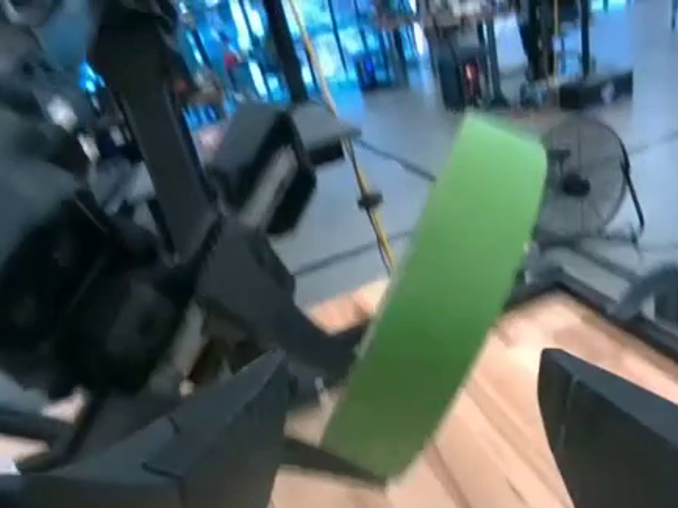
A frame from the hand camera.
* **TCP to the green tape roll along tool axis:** 1.5 cm
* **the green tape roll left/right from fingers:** 1.0 cm to the right
